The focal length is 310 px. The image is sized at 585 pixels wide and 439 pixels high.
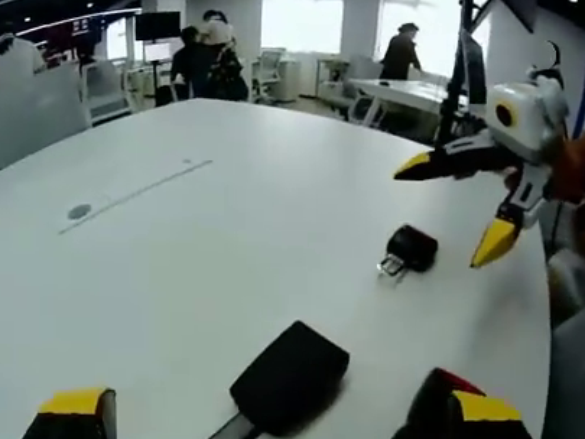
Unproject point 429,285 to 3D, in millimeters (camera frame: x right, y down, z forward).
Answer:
(146, 67, 295)

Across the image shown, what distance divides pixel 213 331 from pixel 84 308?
136 millimetres

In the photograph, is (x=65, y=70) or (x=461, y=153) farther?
(x=65, y=70)

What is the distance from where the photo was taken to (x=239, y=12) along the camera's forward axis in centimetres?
481.7

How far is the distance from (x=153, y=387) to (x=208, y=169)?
0.381m

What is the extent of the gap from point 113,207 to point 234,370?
0.318 m

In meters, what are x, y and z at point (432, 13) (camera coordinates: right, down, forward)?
(1.959, -2.890, 3.217)

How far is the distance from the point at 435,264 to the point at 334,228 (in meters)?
0.130

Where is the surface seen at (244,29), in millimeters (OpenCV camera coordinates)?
(-834, -3606, 4925)

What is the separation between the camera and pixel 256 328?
241 millimetres

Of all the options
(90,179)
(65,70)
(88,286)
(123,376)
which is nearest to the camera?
(123,376)

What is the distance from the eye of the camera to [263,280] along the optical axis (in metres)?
0.289

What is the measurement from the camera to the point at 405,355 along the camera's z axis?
0.223 m

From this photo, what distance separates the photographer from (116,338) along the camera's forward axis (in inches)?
8.49

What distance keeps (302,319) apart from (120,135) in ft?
2.345

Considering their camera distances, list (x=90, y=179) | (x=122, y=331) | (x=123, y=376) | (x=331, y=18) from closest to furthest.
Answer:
(x=123, y=376), (x=122, y=331), (x=90, y=179), (x=331, y=18)

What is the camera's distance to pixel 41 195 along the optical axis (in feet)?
1.391

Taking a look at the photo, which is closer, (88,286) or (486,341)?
(486,341)

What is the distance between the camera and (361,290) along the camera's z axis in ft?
0.938

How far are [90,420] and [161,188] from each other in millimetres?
419

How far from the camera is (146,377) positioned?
19.1 cm

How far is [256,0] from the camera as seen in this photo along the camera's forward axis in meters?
4.536

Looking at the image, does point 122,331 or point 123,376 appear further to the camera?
point 122,331
